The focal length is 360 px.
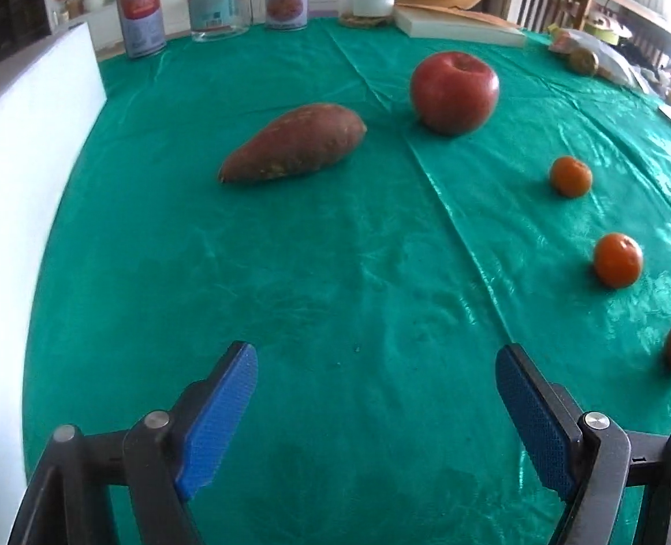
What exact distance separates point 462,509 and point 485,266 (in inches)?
4.67

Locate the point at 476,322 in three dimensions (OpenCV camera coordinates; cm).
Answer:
(6.4, 2.4, 15.3)

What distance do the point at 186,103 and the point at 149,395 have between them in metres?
0.26

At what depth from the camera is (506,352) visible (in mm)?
103

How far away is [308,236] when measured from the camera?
18.4 centimetres

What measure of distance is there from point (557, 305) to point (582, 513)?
13.9cm

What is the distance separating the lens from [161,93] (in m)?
0.30

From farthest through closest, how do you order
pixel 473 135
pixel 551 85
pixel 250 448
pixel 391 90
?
1. pixel 551 85
2. pixel 391 90
3. pixel 473 135
4. pixel 250 448

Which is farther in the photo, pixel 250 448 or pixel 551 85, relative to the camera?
pixel 551 85

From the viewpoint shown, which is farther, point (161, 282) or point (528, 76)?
point (528, 76)

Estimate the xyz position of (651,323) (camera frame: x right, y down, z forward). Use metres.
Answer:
(0.182, 0.034, 0.146)

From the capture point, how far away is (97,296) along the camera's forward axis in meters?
0.16

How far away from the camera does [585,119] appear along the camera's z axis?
0.941ft

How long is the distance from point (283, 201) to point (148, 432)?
0.500 feet

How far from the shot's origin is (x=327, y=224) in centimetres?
18.9

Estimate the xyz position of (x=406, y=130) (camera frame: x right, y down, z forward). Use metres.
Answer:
(0.052, -0.106, 0.247)

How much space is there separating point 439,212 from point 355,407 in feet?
0.39

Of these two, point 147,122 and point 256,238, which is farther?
point 147,122

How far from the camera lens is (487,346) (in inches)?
5.74

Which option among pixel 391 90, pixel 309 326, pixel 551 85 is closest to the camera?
pixel 309 326

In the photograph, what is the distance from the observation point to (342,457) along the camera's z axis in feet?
0.40

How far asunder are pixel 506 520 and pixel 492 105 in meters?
0.25

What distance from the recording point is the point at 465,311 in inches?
6.18
